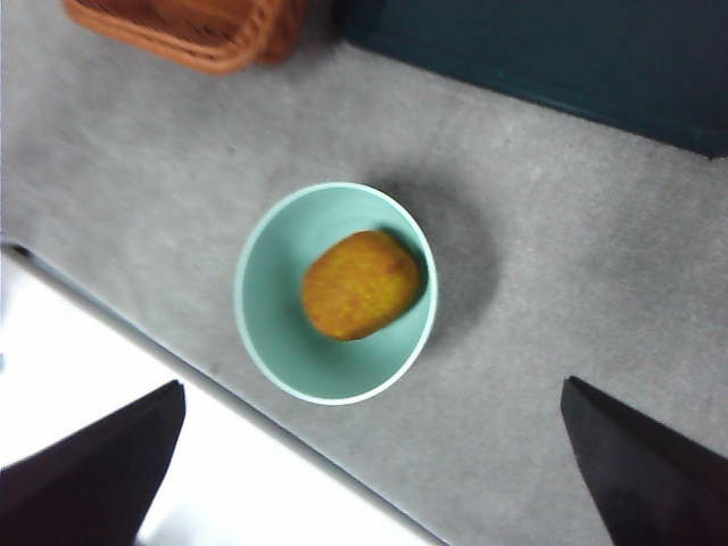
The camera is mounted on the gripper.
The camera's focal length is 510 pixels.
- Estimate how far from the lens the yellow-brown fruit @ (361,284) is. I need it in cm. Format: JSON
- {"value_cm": 27.9}
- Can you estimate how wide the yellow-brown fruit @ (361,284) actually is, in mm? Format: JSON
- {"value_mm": 68}
